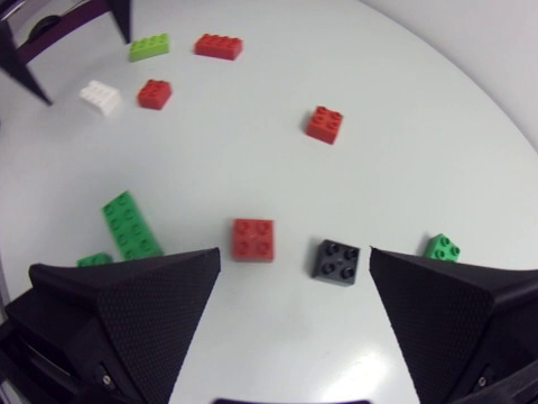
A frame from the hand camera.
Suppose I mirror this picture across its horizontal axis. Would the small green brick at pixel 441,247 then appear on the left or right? Right
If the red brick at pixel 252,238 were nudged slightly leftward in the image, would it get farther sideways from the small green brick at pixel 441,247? Yes
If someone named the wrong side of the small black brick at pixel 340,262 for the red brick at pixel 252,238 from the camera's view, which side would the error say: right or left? Right
